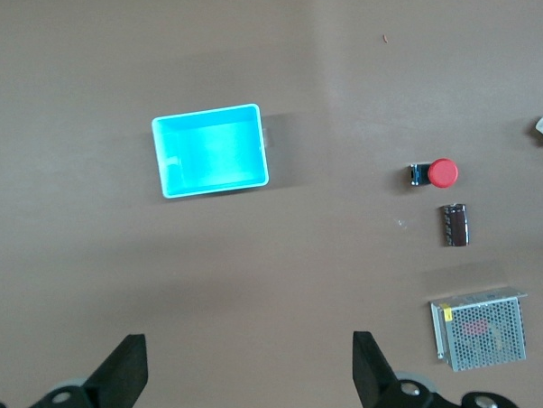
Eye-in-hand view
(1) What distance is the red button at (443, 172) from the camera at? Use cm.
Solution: 45.2 cm
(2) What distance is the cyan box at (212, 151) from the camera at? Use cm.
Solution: 53.6 cm
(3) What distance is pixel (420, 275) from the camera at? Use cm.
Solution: 54.0 cm
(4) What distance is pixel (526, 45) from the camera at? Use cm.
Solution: 50.8 cm
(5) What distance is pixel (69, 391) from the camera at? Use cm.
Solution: 10.5 cm
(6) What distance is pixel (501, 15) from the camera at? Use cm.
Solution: 50.5 cm
